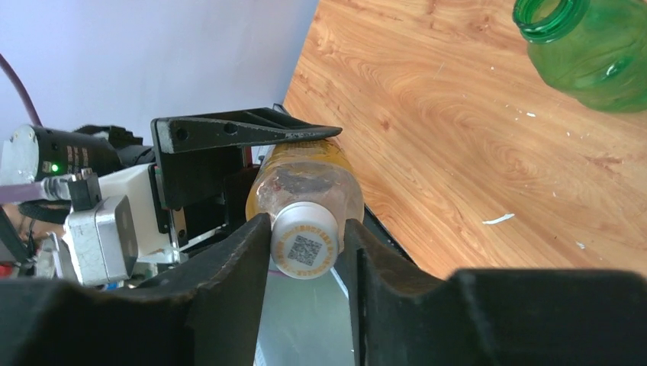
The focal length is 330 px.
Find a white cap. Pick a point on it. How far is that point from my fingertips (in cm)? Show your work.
Where the fingertips would meet: at (307, 220), depth ≈ 14.9 cm
White cap: at (304, 247), depth ≈ 13.8 cm
Forward = object depth - fingertip depth = 13.8 - 14.9 = -1.1 cm
Right of the fingertips ≈ -0.1 cm
Down from the fingertips ≈ 1.0 cm
Straight-line distance = √(forward² + right² + down²) = √((-1.1)² + (-0.1)² + 1.0²) = 1.5 cm
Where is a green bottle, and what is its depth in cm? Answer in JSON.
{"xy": [585, 34], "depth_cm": 16.9}
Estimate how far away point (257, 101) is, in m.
0.768
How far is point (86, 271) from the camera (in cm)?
17.1
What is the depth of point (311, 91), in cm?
66.6
